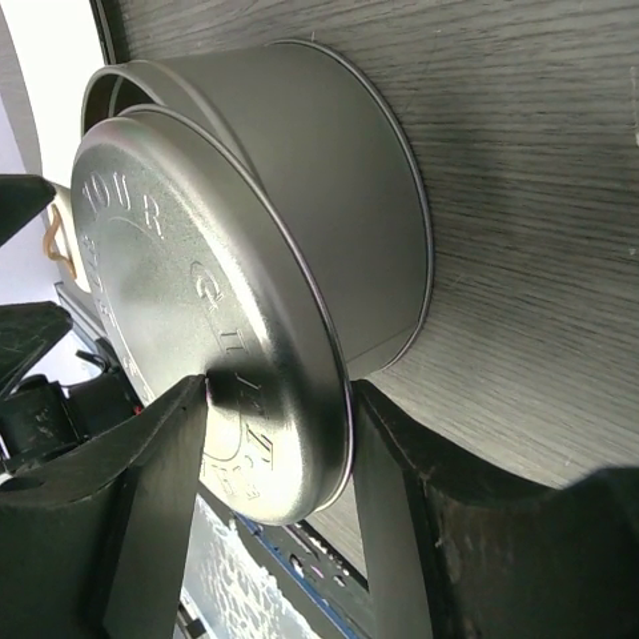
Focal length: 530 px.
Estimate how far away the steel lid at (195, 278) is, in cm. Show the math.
Real size: about 11.8 cm
Opposite edges: (116, 118), (312, 511)
Size in the image = sqrt((312 - 116)^2 + (511 - 118)^2) = 439 px
Distance = focal length * real size / size in the image = 530 * 11.8 / 439 = 14.2 cm
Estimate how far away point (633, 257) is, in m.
0.117
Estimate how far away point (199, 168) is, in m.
0.122
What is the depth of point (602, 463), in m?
0.143
